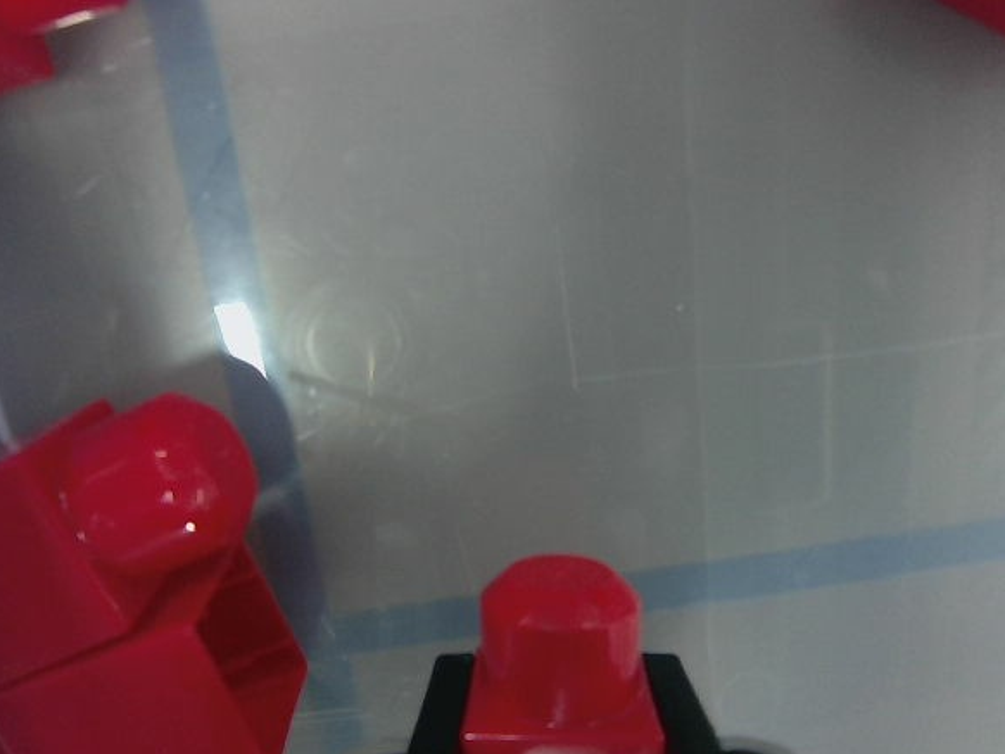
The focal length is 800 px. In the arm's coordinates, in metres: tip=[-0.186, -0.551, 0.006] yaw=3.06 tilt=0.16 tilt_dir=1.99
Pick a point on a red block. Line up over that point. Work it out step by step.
Red block: pixel (562, 739)
Going straight down, the gripper lands at: (545, 668)
Error right in the image ≈ -0.004 m
Error up in the image ≈ 0.018 m, after correcting for the viewing angle (in raw pixels, the point is below the landing spot)
Image right, in the arm's axes = (cos(yaw), sin(yaw)) = (cos(3.06), sin(3.06)) = (-0.997, 0.082)
Image up, in the arm's axes = (-sin(yaw), cos(yaw)) = (-0.082, -0.997)
Move = error right × image right + error up × image up = -0.004 × (-0.997, 0.082) + 0.018 × (-0.082, -0.997) = (0.003, -0.018) m
Goal = tip + move = (-0.186, -0.551) + (0.003, -0.018) = (-0.183, -0.569) m
Distance to move = √(0.003² + (-0.018)²) = 0.018 m
Lined up before the move (within 0.02 m)? 0.018 < 0.02, so yes
